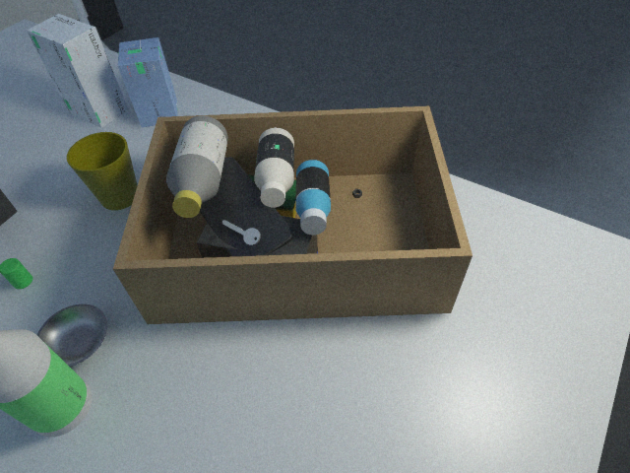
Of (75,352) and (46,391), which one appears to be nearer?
(46,391)

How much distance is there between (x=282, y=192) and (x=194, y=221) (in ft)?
0.618

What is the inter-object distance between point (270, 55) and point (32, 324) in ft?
7.509

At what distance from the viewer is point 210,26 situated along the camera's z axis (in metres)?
2.833

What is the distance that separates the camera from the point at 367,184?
736mm

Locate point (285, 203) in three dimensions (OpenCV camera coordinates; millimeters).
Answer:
(-41, -47, 674)

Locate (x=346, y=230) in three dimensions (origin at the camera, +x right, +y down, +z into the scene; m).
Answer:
(0.046, -0.009, 0.680)

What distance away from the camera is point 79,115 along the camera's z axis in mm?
865

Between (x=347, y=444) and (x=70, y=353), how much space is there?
34.4 cm

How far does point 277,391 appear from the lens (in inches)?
21.17

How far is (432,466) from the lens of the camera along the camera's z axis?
48.4 centimetres

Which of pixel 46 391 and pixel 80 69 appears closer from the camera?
pixel 46 391

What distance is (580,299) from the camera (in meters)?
0.601

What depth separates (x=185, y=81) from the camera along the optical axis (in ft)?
3.066

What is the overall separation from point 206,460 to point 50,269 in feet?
1.155

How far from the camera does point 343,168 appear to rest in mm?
739

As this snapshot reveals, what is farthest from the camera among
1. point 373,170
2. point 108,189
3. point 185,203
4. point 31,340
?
point 373,170
